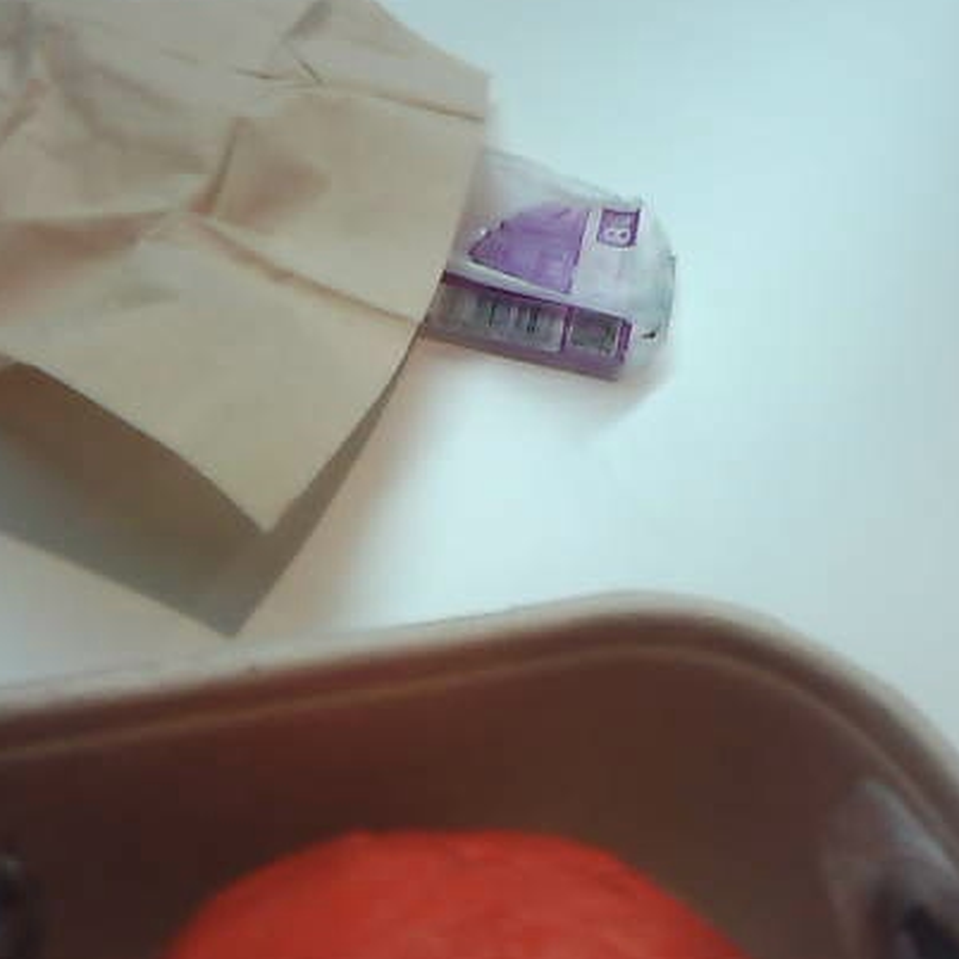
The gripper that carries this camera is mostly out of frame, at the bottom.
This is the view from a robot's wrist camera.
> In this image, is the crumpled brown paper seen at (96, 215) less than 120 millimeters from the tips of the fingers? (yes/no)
no
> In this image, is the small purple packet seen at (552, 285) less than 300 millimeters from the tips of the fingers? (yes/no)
yes
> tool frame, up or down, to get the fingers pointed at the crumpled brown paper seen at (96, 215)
up
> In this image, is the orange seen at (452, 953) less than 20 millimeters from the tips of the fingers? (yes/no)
yes
